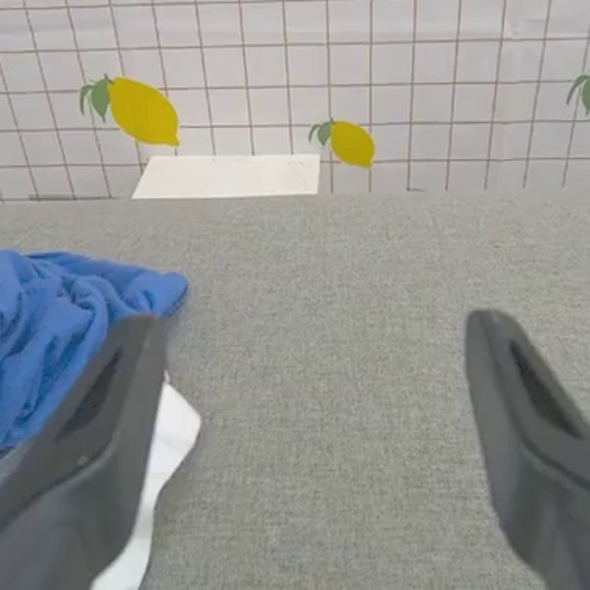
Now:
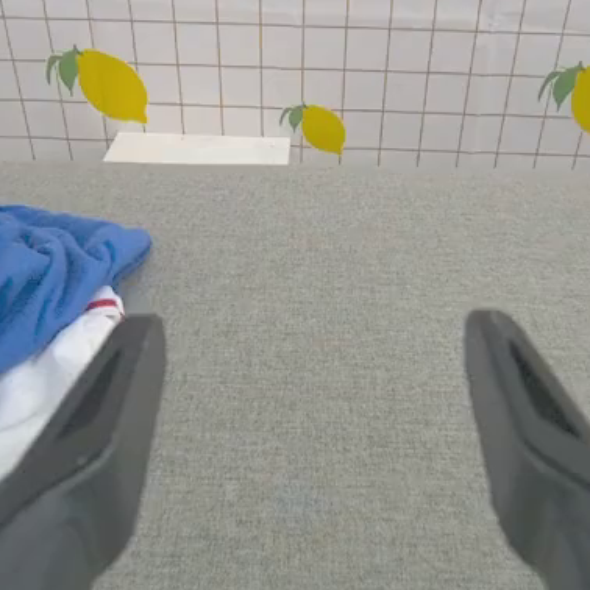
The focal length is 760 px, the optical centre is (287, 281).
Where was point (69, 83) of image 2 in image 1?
[101, 111]
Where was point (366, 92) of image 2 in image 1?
[393, 106]
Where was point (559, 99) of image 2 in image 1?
[588, 102]
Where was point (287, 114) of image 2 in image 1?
[316, 131]
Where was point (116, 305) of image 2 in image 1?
hidden
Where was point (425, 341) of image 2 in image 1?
[457, 376]
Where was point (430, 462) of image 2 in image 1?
[464, 502]
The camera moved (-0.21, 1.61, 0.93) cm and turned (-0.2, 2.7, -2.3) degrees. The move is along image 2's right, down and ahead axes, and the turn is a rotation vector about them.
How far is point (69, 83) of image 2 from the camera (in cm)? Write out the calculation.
In image 1: (101, 111)
Lens distortion: small
With the camera's turn undone = (101, 111) rotated by (0.2, -2.7, 2.3) degrees = (70, 98)
Disparity in y = 98 − 83 = 15 px
Pixels from centre = 98 − 281 = -183 px
Depth = (focal length × move down − pixels from centre × move ahead) ÷ disparity = (760 × 1.61 − (-183) × 0.93) ÷ 15 = (1223.6 − (-170.19)) ÷ 15 = 1393.79 ÷ 15 = 92.9 cm
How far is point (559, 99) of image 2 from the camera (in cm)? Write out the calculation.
In image 1: (588, 102)
Lens distortion: small
With the camera's turn undone = (588, 102) rotated by (0.2, -2.7, 2.3) degrees = (554, 114)
Disparity in y = 114 − 99 = 15 px
Pixels from centre = 114 − 281 = -167 px
Depth = (focal length × move down − pixels from centre × move ahead) ÷ disparity = (760 × 1.61 − (-167) × 0.93) ÷ 15 = (1223.6 − (-155.31)) ÷ 15 = 1378.91 ÷ 15 = 91.9 cm
